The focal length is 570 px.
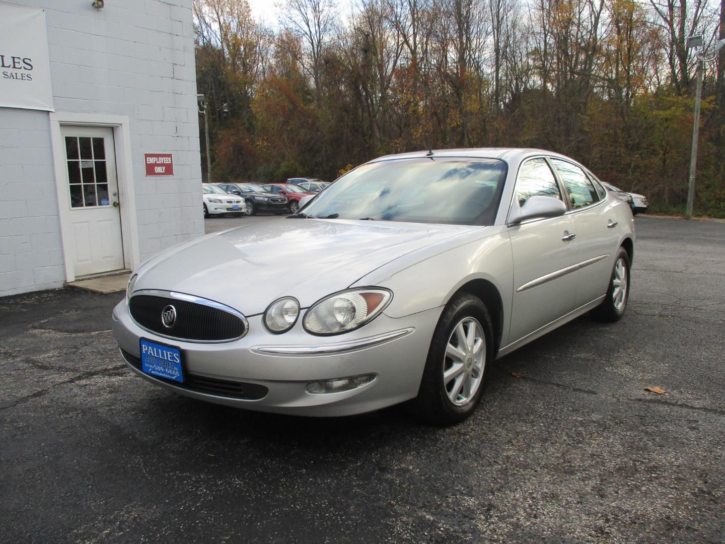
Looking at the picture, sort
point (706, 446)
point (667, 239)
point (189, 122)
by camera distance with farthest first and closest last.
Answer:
point (667, 239)
point (189, 122)
point (706, 446)

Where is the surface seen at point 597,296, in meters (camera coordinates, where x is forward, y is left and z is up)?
(4.76, -1.96, -0.20)

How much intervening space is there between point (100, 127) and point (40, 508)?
6.64 metres

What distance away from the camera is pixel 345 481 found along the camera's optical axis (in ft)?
8.44

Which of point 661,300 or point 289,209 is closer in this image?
point 661,300

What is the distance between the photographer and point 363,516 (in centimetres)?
231

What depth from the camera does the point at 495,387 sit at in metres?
3.71

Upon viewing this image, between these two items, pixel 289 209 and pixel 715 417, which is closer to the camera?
pixel 715 417

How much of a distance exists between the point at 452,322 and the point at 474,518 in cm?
97

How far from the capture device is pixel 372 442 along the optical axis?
2.94 m

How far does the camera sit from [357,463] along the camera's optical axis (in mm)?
2734

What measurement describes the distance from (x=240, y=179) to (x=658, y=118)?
98.4 feet

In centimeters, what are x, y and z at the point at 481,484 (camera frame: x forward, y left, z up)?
(254, -53, -95)

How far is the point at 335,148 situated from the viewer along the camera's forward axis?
3475cm

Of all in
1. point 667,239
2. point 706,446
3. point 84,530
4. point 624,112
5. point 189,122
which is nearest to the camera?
point 84,530

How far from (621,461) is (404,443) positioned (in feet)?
3.42

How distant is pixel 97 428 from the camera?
3.13m

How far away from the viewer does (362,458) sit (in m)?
2.78

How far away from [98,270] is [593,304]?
650 cm

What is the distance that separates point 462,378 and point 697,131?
18.8 metres

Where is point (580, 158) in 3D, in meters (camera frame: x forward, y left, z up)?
(24.55, -9.39, 4.86)

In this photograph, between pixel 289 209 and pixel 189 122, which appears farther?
pixel 289 209

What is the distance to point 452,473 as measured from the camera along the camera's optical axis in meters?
2.63
